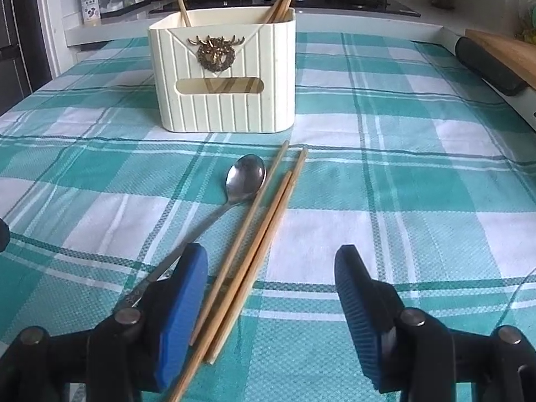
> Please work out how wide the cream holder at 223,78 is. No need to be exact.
about 154 mm
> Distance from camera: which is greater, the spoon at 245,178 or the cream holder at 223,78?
the cream holder
